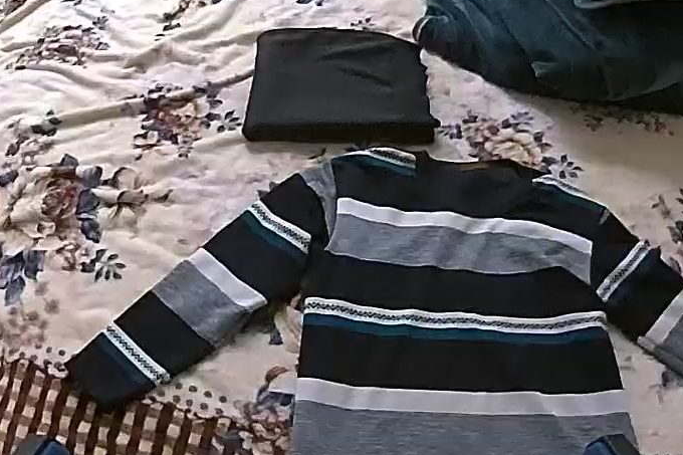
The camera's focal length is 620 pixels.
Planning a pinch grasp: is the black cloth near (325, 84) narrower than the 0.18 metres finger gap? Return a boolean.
False
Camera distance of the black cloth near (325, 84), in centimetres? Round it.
101 centimetres
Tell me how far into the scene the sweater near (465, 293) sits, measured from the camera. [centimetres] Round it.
81 centimetres
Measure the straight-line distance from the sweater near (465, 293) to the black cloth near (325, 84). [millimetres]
440 millimetres
